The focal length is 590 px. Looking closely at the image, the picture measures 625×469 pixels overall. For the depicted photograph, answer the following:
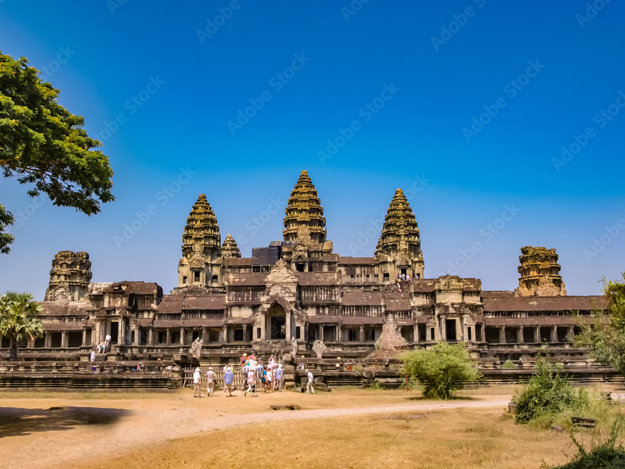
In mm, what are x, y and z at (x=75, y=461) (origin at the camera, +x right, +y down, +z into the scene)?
(-5172, 4965, 12933)

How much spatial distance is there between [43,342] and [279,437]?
170ft

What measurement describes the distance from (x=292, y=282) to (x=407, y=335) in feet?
41.5

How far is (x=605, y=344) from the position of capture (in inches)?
990

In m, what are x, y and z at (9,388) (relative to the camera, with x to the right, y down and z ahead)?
(-14.95, 7.62, 29.19)

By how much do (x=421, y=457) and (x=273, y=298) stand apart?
4052cm

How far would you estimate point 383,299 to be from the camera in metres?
58.7

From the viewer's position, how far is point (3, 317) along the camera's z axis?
152 ft

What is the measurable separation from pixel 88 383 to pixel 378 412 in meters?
15.8

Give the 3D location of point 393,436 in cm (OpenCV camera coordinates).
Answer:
(221, 550, 1614)

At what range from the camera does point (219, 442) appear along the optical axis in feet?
50.4

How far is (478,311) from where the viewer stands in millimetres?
55615

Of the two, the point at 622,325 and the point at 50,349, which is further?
the point at 50,349

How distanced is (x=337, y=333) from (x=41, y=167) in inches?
1676

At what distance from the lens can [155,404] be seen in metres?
24.1

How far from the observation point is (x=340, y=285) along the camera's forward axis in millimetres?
58234

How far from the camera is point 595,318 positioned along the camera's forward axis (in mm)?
28463

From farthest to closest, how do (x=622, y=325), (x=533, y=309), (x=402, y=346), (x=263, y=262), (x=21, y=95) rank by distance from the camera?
(x=263, y=262) → (x=533, y=309) → (x=402, y=346) → (x=622, y=325) → (x=21, y=95)

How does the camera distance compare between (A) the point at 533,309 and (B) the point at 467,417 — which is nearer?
(B) the point at 467,417

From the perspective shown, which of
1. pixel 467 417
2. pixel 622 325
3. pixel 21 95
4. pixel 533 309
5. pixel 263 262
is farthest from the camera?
pixel 263 262

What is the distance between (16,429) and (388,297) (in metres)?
46.4

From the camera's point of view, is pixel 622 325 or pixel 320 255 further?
pixel 320 255

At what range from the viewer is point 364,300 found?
58.5 meters
